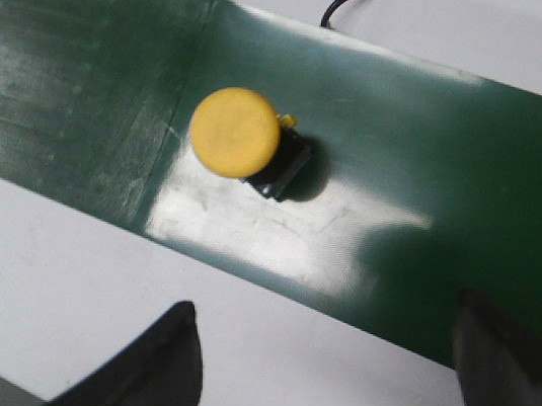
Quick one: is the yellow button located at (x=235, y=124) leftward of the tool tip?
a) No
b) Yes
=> b
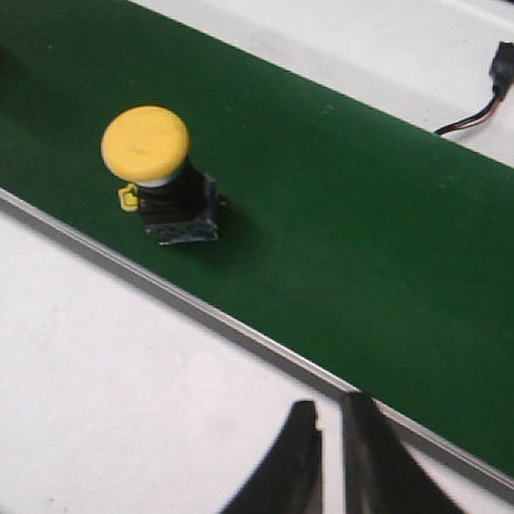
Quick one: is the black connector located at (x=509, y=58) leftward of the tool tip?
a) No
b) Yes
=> a
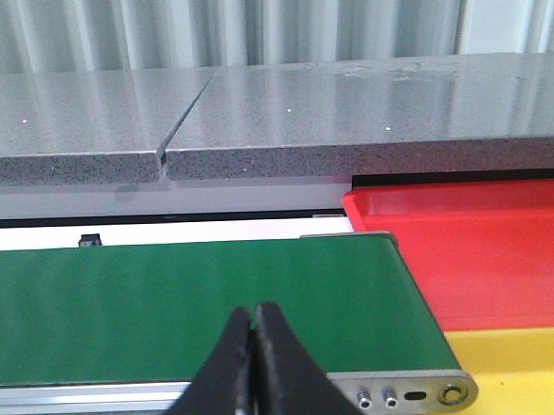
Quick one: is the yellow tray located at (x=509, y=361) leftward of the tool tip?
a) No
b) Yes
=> a
